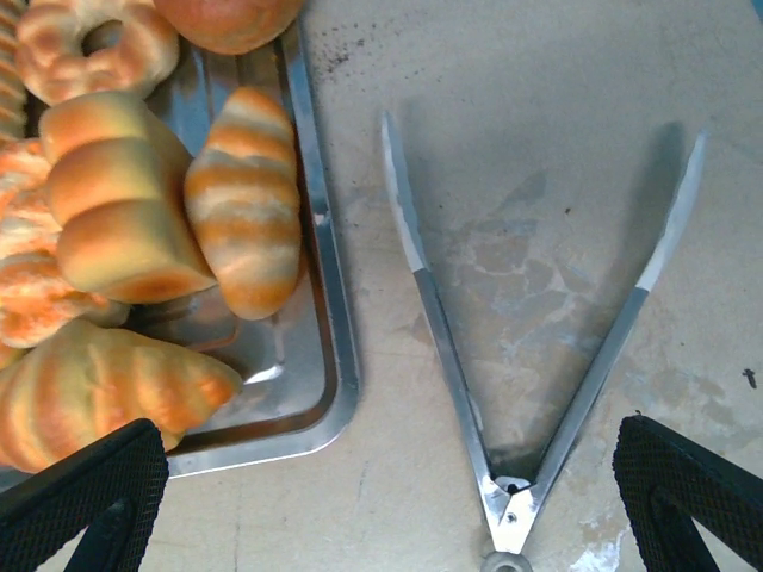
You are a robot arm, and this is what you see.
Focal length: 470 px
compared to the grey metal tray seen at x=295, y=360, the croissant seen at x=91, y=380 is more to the left in this shot.
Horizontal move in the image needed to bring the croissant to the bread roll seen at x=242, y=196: right.
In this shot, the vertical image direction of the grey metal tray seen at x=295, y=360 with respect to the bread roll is down.
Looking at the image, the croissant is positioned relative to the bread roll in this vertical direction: down.
